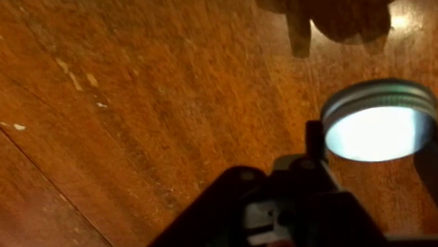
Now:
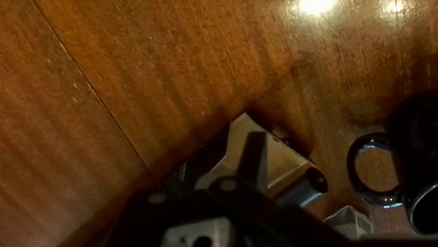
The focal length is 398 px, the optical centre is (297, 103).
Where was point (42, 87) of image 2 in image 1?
[36, 232]
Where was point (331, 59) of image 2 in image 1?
[385, 207]
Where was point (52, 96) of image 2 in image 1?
[48, 239]
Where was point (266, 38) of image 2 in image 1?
hidden
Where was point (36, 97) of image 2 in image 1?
[28, 240]
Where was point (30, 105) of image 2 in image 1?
out of view
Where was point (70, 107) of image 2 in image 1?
out of view
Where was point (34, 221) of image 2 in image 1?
out of view
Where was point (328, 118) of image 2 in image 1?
out of view
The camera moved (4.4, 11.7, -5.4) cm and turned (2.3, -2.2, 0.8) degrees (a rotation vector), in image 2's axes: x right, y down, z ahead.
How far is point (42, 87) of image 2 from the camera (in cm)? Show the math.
In image 1: (36, 232)
Lens distortion: small
With the camera's turn undone = (36, 232) rotated by (-2.3, 2.2, -0.8) degrees = (56, 250)
Parallax in y = 250 - 87 = 163 px
Pixels from centre = 250 - 103 = 147 px
Depth = (focal length · move down - pixels from centre · move ahead) / parallax = (398 · 11.7 - 147 · (-5.4)) / 163 = (4656.6 - (-793.8)) / 163 = 5450.4 / 163 = 33.4 cm
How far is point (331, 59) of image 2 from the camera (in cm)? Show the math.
In image 1: (385, 207)
Lens distortion: small
With the camera's turn undone = (385, 207) rotated by (-2.3, 2.2, -0.8) degrees = (404, 224)
Parallax in y = 224 - 59 = 165 px
Pixels from centre = 224 - 103 = 121 px
Depth = (focal length · move down - pixels from centre · move ahead) / parallax = (398 · 11.7 - 121 · (-5.4)) / 165 = (4656.6 - (-653.4)) / 165 = 5310 / 165 = 32.2 cm
